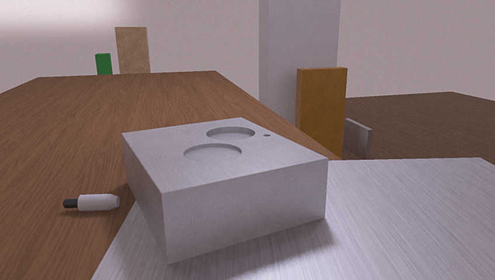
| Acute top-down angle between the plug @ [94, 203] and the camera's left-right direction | 4° |
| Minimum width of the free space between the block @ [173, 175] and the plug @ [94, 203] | 15 mm |
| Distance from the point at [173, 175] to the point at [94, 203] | 101 mm |
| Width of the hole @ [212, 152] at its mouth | 48 mm |
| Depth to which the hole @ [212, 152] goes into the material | 3 mm |
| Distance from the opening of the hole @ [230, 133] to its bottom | 6 mm |
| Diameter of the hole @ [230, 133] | 48 mm |
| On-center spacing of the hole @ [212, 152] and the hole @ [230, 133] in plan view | 57 mm |
